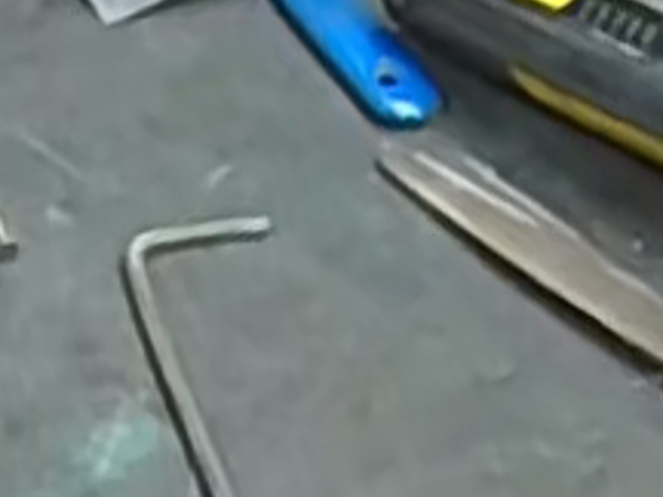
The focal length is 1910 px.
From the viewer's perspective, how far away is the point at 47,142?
431mm

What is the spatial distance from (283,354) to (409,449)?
0.112ft

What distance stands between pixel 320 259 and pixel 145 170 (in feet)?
0.149

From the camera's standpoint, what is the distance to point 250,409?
394 mm

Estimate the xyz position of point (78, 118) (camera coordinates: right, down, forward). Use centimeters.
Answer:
(-5.9, -3.0, 44.0)

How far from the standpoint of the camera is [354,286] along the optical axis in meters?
0.420

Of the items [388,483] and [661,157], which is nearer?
[388,483]

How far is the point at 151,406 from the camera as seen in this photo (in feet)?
1.279

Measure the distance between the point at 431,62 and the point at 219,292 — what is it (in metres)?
0.088

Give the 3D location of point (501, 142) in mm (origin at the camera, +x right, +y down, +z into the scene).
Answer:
(41, -25, 460)

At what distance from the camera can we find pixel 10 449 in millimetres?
375

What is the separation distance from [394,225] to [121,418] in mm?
88

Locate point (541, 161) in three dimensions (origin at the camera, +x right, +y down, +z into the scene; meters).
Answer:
(0.050, -0.021, 0.455)

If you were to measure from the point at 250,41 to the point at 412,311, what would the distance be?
0.303 feet

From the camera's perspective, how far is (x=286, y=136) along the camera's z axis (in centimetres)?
45.1

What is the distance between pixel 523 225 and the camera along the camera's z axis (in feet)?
1.434

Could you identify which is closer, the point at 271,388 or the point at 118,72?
the point at 271,388

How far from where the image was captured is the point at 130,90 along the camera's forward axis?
0.450 metres

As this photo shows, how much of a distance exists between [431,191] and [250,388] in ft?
0.230

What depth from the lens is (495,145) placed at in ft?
1.511

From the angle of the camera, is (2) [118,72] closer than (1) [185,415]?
No
